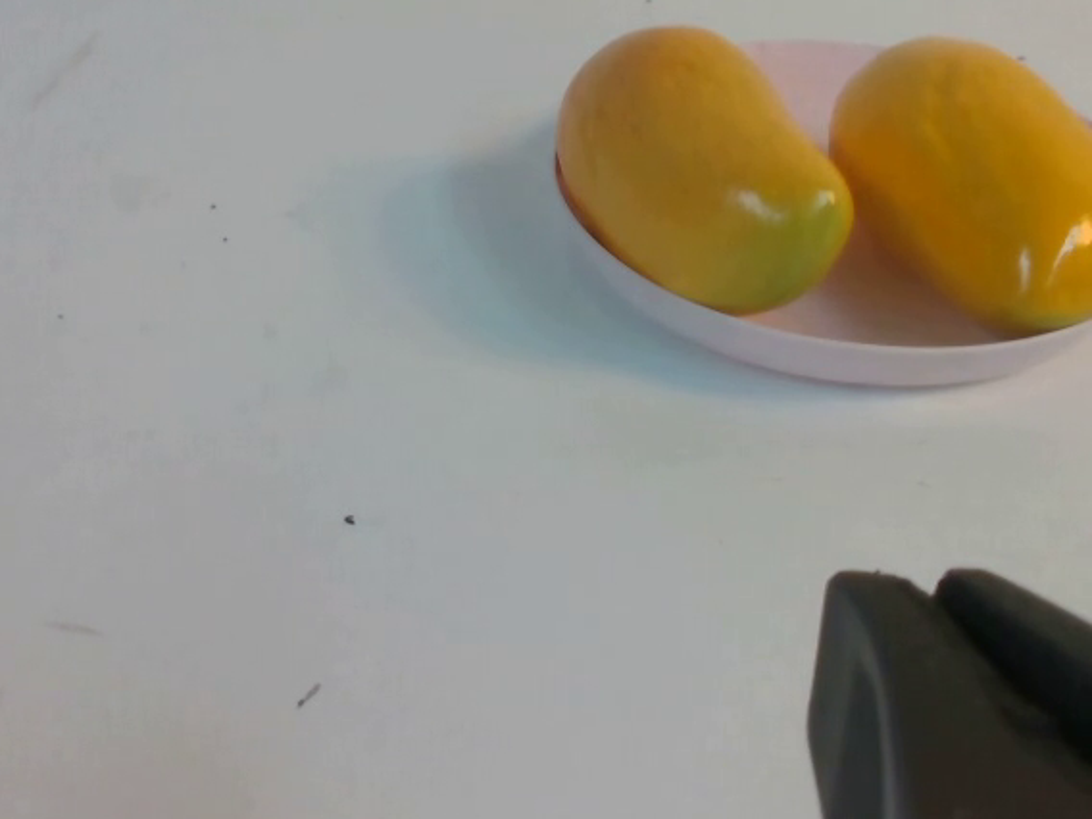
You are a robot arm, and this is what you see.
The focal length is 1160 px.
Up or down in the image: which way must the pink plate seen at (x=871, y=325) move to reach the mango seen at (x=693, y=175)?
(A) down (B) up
B
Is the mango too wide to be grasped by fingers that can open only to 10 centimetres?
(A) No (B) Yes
A
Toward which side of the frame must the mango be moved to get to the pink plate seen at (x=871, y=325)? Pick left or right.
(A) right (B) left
A
